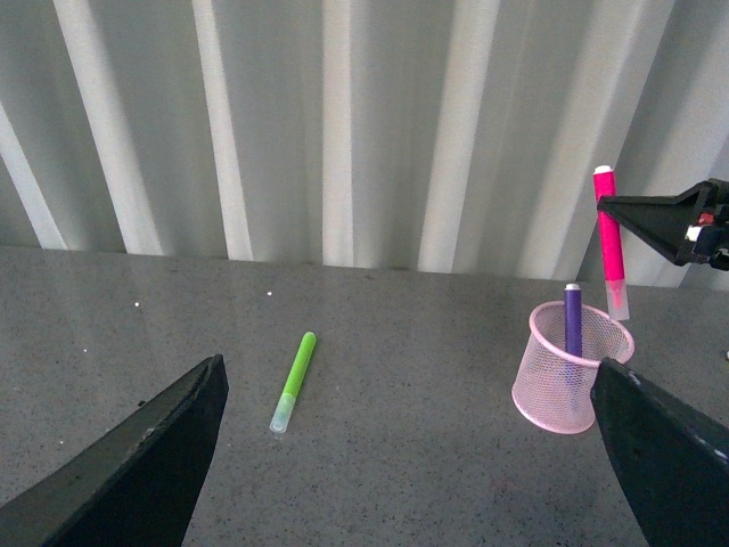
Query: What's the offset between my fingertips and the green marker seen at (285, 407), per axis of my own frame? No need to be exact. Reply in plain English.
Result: 8 cm to the left, 26 cm down and 24 cm forward, relative to the hand.
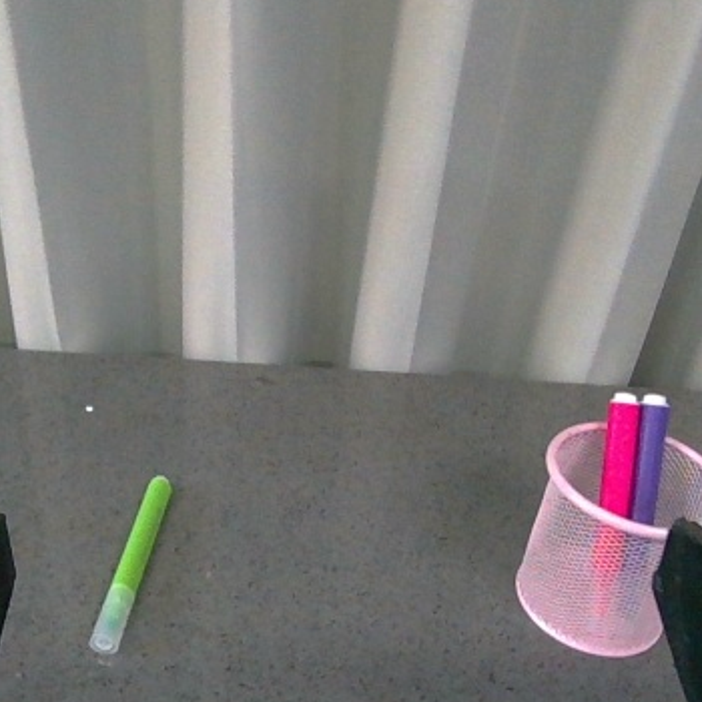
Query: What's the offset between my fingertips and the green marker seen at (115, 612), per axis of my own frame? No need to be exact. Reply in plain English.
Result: 8 cm to the left, 26 cm down and 24 cm forward, relative to the hand.
